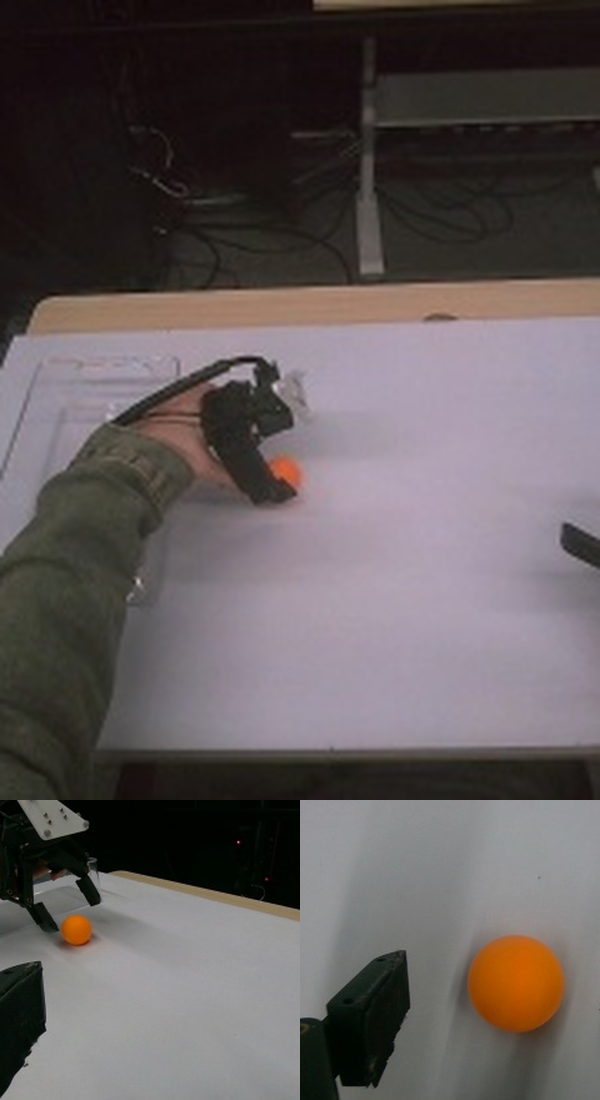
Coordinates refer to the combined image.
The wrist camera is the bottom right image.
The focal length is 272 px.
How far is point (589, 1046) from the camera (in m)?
0.138
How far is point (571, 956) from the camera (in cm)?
14.2
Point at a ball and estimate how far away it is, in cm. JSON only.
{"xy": [516, 984], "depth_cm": 10.8}
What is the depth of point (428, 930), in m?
0.155
